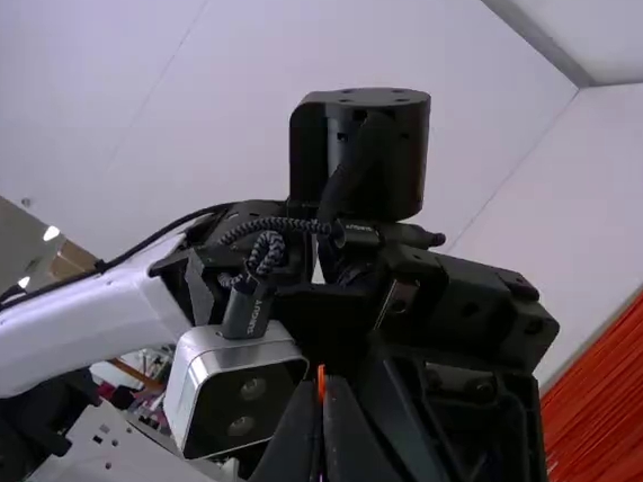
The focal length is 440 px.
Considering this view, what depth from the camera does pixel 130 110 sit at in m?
0.73

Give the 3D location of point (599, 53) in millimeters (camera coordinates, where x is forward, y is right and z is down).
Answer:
(692, 439, -296)

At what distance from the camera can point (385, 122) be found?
0.20 metres

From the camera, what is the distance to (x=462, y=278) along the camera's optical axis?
0.16 m

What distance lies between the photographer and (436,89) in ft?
2.50

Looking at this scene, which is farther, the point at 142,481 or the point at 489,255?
the point at 489,255

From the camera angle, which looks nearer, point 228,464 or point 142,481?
point 142,481

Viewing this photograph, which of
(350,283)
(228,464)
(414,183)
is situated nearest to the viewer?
(350,283)

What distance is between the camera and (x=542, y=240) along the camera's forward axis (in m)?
0.62

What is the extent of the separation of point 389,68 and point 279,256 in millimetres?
690

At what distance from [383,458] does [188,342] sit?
95 millimetres

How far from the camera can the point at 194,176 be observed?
771 mm

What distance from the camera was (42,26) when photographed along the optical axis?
692 mm

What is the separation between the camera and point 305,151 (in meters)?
0.22

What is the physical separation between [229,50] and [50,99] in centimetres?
30.8

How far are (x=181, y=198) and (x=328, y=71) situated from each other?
1.101ft

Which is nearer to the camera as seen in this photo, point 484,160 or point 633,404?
point 633,404

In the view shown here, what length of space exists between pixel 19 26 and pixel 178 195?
0.35 metres

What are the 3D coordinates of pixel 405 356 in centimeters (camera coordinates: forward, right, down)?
(15.0, 2.9, 3.9)

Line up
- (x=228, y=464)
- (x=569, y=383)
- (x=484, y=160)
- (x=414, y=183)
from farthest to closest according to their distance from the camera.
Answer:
(x=228, y=464) → (x=484, y=160) → (x=569, y=383) → (x=414, y=183)

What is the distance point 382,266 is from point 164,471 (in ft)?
1.09

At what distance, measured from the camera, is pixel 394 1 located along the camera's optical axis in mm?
721

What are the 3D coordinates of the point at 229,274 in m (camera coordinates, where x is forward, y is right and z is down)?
(0.157, -0.033, 0.012)
